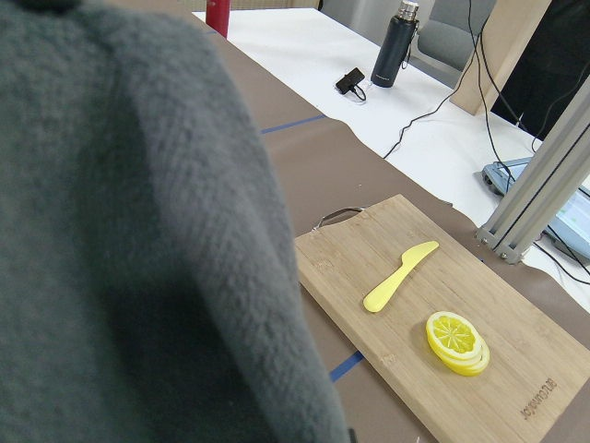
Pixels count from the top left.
[INFO] range to the surface at <403, 290>: 51.2 cm
[INFO] range to the surface at <147, 96>: 8.6 cm
[INFO] range to the surface at <552, 185>: 53.0 cm
[INFO] range to the surface at <449, 358>: 43.6 cm
[INFO] range to the surface at <470, 119>: 121.9 cm
[INFO] range to the surface at <300, 194>: 63.3 cm
[INFO] the surface at <539, 424> depth value: 42.0 cm
